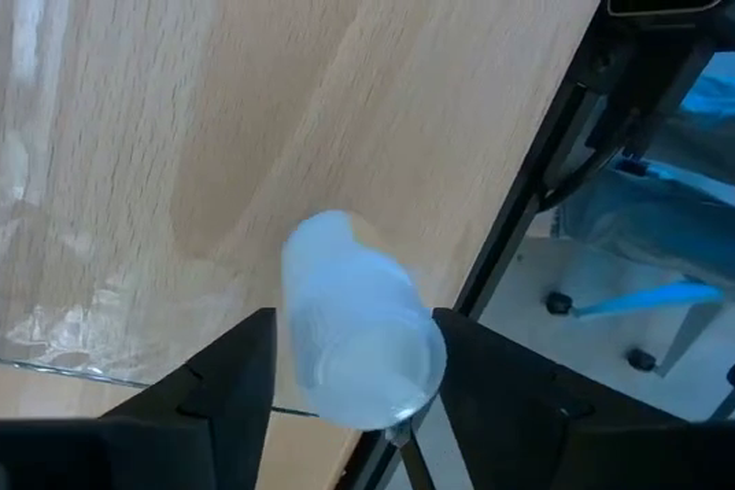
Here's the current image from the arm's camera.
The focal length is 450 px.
Q: Confirm or deny: the pale medicine bottle is wider than 5.3 cm. Yes or no?
A: no
